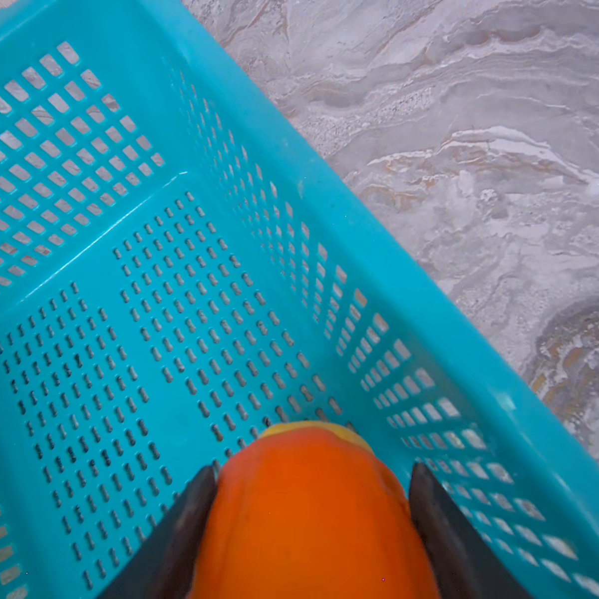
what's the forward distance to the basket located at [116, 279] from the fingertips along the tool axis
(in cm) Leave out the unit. 15
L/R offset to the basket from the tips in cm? 13 left
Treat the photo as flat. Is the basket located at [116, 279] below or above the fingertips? above
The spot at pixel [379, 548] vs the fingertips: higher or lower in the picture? lower
